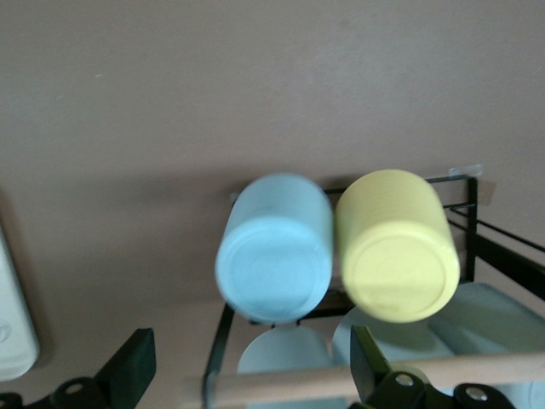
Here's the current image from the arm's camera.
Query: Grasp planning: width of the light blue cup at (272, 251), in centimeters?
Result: 5.8 centimeters.
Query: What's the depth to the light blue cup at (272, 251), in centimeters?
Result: 15.8 centimeters.
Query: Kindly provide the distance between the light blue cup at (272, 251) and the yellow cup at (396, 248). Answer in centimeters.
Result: 6.0 centimeters.
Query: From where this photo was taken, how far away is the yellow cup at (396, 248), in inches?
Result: 6.2 inches.
